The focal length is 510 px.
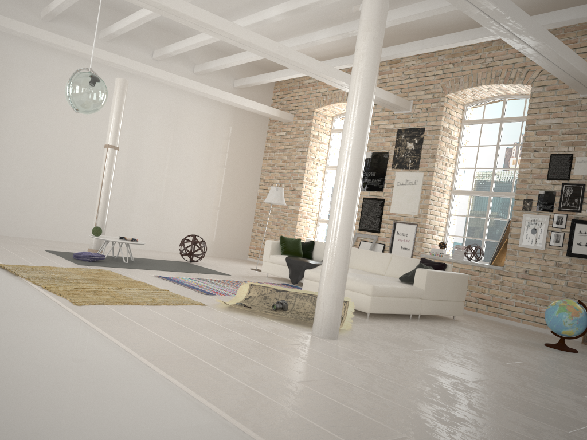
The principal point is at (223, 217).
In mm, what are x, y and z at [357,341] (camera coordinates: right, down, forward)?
(1235, 1138, 4697)

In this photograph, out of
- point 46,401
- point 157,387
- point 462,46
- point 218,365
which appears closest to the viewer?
point 46,401

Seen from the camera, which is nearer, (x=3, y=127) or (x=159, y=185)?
(x=3, y=127)

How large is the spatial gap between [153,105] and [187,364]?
28.5ft

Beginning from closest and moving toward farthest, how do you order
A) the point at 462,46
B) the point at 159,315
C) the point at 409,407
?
the point at 409,407 < the point at 159,315 < the point at 462,46

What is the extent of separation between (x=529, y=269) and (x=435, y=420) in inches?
235

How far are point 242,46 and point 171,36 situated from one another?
4.13m

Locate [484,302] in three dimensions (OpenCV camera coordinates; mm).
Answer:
(4159, 1352, 8142)

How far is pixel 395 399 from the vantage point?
310cm

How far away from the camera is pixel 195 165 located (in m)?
11.8

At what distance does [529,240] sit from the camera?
25.3 ft

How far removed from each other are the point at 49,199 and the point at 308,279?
557cm

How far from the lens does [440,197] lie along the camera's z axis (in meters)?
9.33

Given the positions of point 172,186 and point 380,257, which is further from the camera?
point 172,186

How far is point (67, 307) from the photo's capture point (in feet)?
13.9

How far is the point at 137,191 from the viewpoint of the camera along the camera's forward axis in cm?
1101

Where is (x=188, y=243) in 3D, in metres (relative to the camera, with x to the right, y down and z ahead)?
(-0.81, 0.61, 11.89)

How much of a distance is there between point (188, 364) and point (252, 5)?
763 centimetres

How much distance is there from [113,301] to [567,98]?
23.6 ft

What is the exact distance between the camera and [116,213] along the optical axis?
10766 mm

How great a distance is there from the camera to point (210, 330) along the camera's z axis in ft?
13.7

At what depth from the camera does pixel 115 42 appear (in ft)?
34.2
